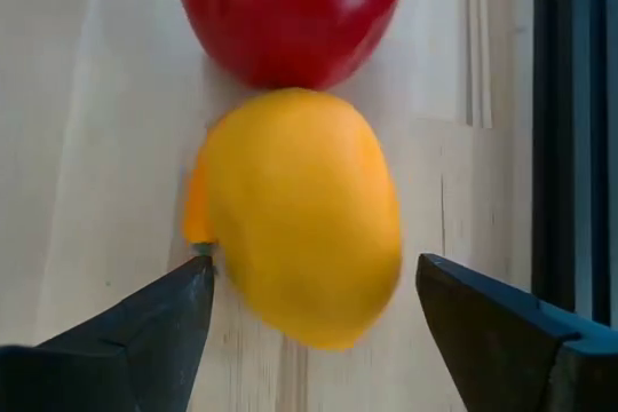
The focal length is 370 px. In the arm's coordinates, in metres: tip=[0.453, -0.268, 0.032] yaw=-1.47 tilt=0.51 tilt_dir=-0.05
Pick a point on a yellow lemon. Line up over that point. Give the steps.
Yellow lemon: at (301, 218)
Where the gripper would land: (323, 270)
Gap right in the picture ≈ -0.008 m
Gap up in the picture ≈ 0.014 m
Picture right, in the arm's axes = (cos(yaw), sin(yaw)) = (cos(-1.47), sin(-1.47)) = (0.101, -0.995)
Picture up, in the arm's axes = (-sin(yaw), cos(yaw)) = (0.995, 0.101)
Move = gap right · picture right + gap up · picture up = -0.008 · (0.101, -0.995) + 0.014 · (0.995, 0.101) = (0.013, 0.009) m
Goal = tip + move = (0.453, -0.268) + (0.013, 0.009) = (0.466, -0.259) m
Length of the move = √(0.013² + 0.009²) = 0.016 m
Lined up to begin with (within 0.02 m)? 0.016 < 0.02, so yes
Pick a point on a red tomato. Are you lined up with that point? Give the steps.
Red tomato: at (290, 33)
Where the gripper would land: (323, 270)
Gap right in the picture ≈ -0.012 m
Gap up in the picture ≈ 0.063 m
Picture right, in the arm's axes = (cos(yaw), sin(yaw)) = (cos(-1.47), sin(-1.47)) = (0.101, -0.995)
Picture up, in the arm's axes = (-sin(yaw), cos(yaw)) = (0.995, 0.101)
Move = gap right · picture right + gap up · picture up = -0.012 · (0.101, -0.995) + 0.063 · (0.995, 0.101) = (0.061, 0.018) m
Goal = tip + move = (0.453, -0.268) + (0.061, 0.018) = (0.514, -0.250) m
Length of the move = √(0.061² + 0.018²) = 0.064 m
Lined up (within 0.02 m)? 0.064 ≥ 0.02, so no
